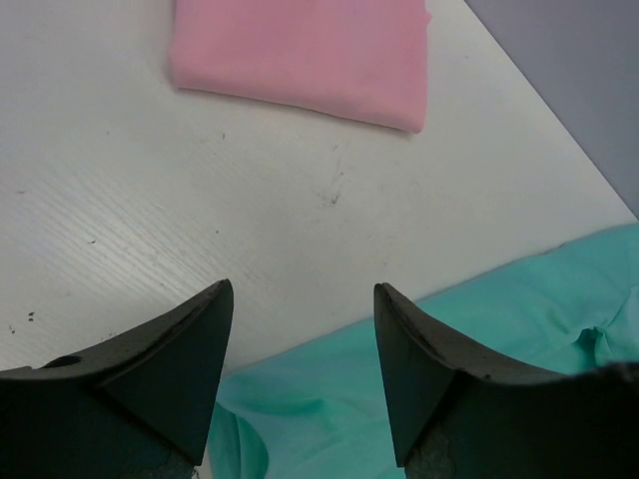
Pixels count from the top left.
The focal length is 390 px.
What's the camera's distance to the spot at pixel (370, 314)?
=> 31.0 cm
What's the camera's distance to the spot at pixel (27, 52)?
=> 23.4 cm
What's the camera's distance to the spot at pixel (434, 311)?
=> 32.6 cm
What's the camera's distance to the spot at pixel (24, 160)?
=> 22.6 cm
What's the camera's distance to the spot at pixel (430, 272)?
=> 34.1 cm
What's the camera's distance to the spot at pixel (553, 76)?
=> 41.7 cm
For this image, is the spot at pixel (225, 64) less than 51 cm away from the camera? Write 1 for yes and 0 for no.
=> 1
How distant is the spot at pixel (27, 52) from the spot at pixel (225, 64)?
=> 11.6 cm
